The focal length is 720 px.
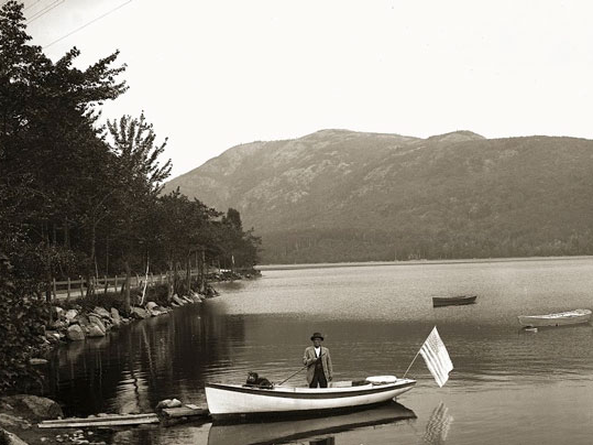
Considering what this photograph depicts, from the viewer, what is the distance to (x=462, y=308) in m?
78.6

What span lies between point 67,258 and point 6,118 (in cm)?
1222

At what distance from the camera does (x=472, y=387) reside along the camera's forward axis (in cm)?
3384

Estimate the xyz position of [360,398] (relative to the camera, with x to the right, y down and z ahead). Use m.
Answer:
(2.48, 6.83, 28.01)

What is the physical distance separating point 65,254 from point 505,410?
1330 inches

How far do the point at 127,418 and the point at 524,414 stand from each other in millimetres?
15068

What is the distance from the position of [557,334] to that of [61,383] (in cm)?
3654

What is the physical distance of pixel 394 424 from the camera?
88.4 feet

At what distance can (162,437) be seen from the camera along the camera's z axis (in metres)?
24.6

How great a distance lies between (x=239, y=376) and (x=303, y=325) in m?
27.1

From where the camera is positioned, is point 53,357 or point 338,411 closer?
point 338,411

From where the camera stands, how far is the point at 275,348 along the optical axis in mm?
49639

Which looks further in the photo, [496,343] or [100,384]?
[496,343]

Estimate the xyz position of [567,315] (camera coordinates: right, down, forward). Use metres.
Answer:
(22.38, 7.69, 59.41)

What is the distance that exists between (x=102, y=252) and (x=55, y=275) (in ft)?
47.6

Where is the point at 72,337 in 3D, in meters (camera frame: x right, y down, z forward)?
(-16.41, 8.41, 52.83)

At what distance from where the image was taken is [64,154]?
49.4m

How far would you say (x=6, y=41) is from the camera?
40.8 m

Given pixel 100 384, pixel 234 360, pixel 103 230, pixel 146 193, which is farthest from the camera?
pixel 146 193

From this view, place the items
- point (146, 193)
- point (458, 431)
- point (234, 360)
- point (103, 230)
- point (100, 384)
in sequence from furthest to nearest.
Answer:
point (146, 193) > point (103, 230) > point (234, 360) > point (100, 384) > point (458, 431)

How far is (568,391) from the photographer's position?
32211 mm

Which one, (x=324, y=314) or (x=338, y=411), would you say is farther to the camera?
(x=324, y=314)

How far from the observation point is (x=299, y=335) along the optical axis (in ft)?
188
